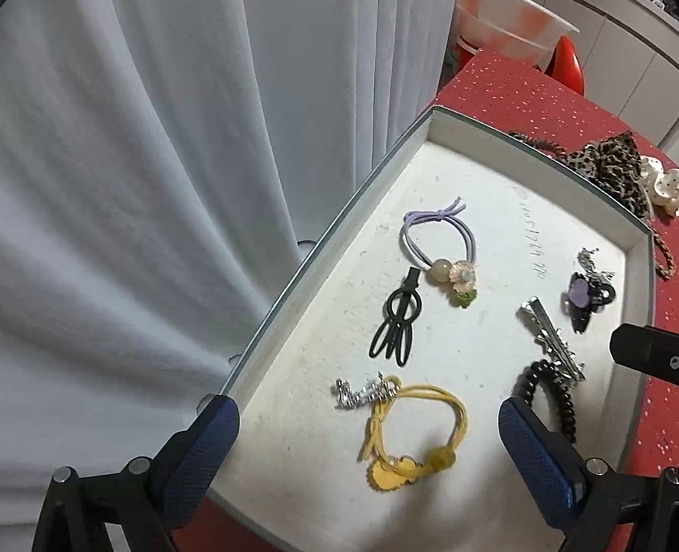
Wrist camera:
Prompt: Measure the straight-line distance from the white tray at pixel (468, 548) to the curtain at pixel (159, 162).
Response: 37.7 cm

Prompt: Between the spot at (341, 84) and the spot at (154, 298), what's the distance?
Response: 40.8 cm

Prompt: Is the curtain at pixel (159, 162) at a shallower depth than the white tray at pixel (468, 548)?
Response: No

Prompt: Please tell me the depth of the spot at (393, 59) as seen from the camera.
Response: 51.2 cm

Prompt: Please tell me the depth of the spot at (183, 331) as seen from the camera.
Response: 47.5 cm

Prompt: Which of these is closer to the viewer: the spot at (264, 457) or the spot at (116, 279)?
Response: The spot at (264, 457)

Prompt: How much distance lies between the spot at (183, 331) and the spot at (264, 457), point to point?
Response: 39.5 cm

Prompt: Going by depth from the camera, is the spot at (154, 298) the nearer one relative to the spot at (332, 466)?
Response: No

